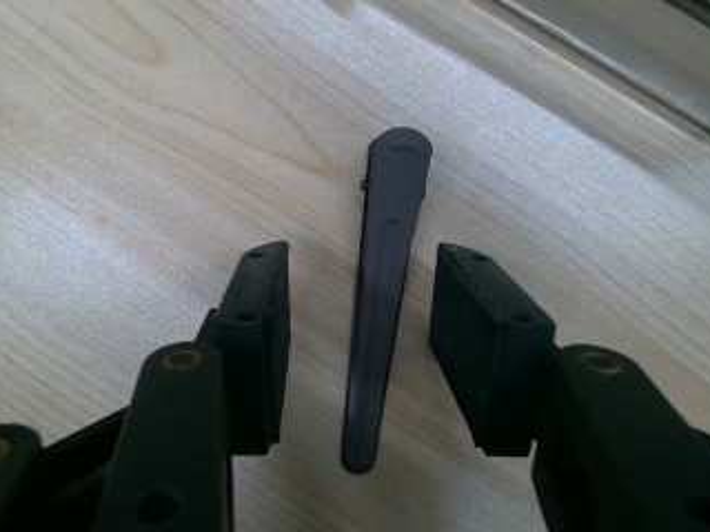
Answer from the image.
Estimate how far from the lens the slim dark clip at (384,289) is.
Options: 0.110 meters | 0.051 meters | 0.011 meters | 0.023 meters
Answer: 0.110 meters
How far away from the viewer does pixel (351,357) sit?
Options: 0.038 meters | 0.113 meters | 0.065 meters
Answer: 0.113 meters
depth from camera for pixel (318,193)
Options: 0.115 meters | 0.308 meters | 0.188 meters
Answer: 0.115 meters
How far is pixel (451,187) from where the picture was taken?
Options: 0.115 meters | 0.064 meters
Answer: 0.115 meters
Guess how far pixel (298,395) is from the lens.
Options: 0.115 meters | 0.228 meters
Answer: 0.115 meters
